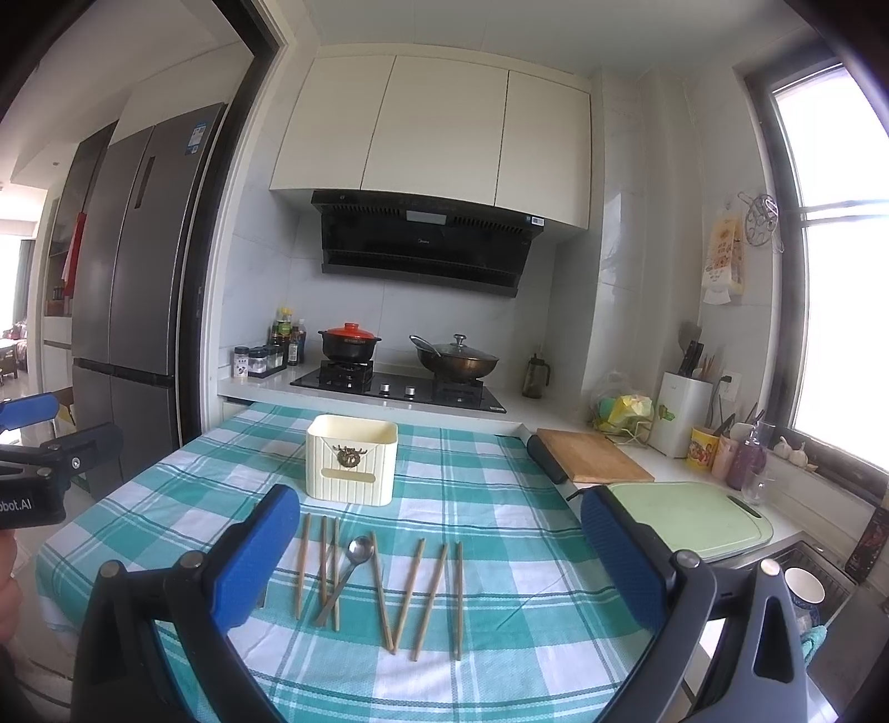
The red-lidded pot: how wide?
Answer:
21.1 cm.
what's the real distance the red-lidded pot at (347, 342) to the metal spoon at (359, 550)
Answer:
91.6 cm.
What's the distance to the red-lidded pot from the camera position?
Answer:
123.4 cm.
